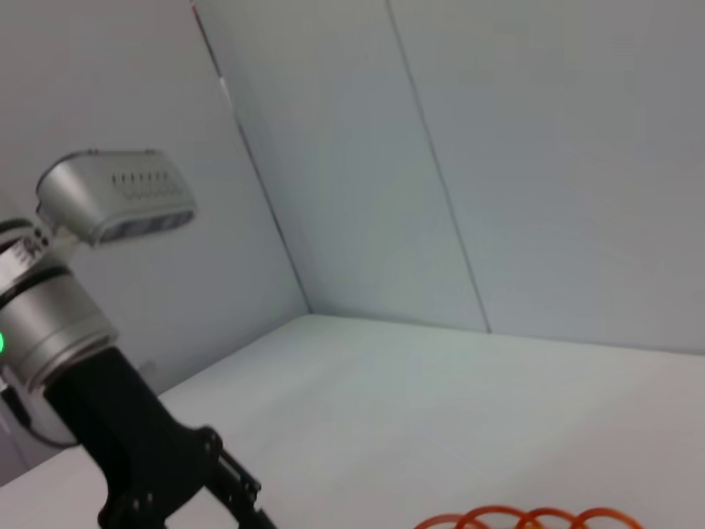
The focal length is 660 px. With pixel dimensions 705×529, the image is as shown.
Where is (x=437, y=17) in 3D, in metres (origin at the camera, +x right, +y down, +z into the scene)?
(0.071, -0.226, 0.608)

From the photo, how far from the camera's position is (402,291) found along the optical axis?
83.7cm

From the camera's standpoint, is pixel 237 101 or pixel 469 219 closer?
pixel 469 219

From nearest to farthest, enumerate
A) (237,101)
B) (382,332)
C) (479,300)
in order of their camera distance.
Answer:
(479,300) < (382,332) < (237,101)

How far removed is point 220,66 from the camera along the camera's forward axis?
40.02 inches

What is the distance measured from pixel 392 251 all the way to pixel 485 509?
1.383ft

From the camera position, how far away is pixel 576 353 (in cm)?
60.5

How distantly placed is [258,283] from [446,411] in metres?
0.528

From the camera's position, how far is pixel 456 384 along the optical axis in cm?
63.4

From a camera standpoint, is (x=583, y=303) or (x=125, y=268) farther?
(x=125, y=268)

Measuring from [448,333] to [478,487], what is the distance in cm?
30.9

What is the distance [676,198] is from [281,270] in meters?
0.685

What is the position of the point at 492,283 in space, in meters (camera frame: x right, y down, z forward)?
(0.137, 0.018, 0.687)

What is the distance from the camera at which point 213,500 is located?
58.9cm

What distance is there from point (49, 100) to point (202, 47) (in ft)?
0.797

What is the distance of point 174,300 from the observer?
3.203ft

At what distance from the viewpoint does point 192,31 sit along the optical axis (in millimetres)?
1021

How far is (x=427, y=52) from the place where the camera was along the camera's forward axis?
63.5cm

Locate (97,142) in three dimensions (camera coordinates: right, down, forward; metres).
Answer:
(-0.360, -0.170, 0.924)

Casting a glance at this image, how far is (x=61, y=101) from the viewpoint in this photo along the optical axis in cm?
91.1

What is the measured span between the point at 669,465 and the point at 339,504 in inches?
9.20

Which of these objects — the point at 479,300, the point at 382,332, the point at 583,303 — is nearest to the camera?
the point at 583,303

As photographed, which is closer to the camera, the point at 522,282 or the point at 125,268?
the point at 522,282
